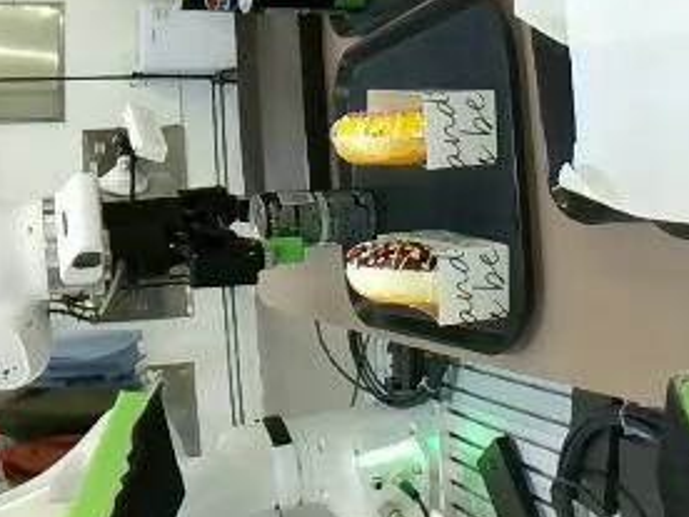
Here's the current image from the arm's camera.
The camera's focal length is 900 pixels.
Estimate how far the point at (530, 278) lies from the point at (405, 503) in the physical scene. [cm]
58.5 centimeters
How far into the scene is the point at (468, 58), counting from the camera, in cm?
64.5 centimeters
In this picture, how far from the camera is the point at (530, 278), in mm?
593 millimeters
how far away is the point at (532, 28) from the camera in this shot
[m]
0.548 meters
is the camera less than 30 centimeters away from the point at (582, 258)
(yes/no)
no
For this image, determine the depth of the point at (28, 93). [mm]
3729 millimeters
